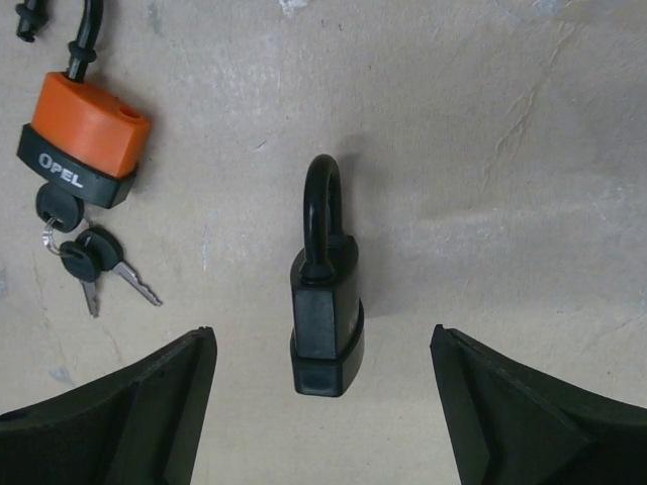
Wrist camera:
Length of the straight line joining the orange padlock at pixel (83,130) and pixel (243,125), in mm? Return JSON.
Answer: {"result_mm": 64}
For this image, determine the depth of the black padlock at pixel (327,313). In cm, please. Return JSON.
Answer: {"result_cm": 15.8}
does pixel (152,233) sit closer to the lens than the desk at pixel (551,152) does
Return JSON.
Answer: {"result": false}
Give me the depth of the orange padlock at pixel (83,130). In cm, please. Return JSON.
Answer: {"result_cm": 17.9}
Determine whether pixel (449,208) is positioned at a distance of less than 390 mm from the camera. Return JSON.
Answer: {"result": true}
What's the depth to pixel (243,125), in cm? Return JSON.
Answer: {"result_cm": 18.8}
